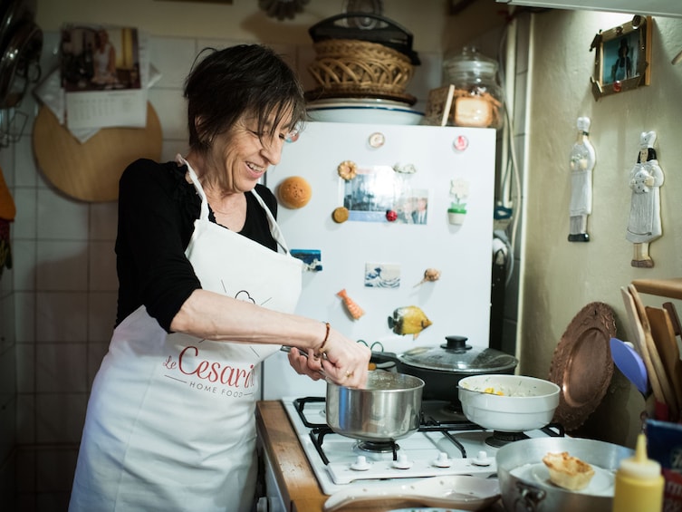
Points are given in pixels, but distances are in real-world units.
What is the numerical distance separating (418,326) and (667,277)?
0.65m

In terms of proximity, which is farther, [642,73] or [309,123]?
[309,123]

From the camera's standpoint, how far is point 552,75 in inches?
73.7

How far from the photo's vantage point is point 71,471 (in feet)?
7.94

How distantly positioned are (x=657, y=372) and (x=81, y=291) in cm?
188

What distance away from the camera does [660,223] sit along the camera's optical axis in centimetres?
144

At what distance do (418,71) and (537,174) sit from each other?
0.72 meters

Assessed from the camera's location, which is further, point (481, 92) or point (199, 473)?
point (481, 92)

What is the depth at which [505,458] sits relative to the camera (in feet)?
3.56

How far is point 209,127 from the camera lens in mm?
1359

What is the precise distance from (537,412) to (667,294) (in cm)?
34

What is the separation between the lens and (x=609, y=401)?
1.63m

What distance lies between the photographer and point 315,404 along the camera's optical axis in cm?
177

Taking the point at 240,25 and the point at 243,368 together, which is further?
the point at 240,25

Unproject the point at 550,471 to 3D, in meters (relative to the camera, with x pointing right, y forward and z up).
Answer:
(0.30, 0.98, -0.31)

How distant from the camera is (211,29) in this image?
2362mm

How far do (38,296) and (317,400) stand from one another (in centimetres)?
121

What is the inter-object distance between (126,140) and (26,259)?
1.76 ft

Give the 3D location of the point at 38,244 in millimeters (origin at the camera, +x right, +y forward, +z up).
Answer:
(-1043, 2352, 41)

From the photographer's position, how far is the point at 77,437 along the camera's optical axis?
2.42m

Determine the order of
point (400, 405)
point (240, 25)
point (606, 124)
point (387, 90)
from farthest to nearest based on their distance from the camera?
point (240, 25) → point (387, 90) → point (606, 124) → point (400, 405)

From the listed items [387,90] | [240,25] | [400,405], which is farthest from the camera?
[240,25]

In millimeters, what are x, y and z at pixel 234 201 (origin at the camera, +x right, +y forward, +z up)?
(-233, 1496, 118)
